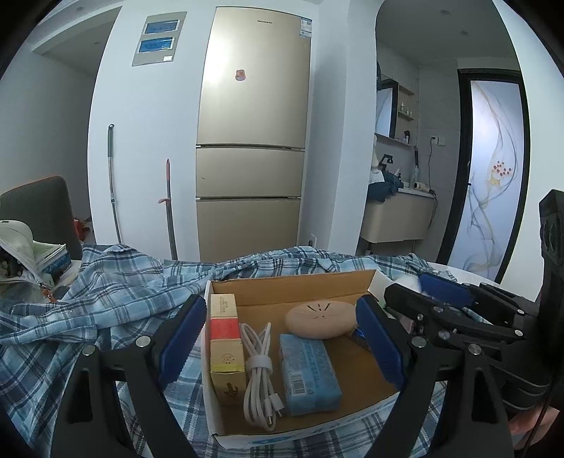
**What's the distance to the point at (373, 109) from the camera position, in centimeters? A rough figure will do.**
About 109cm from the camera.

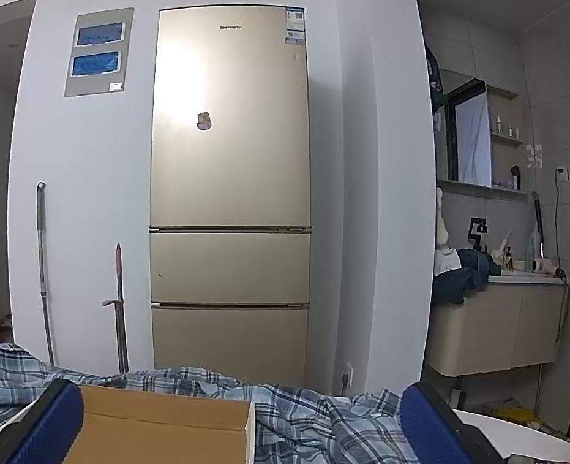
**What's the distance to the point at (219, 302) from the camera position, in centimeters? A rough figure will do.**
About 119cm from the camera.

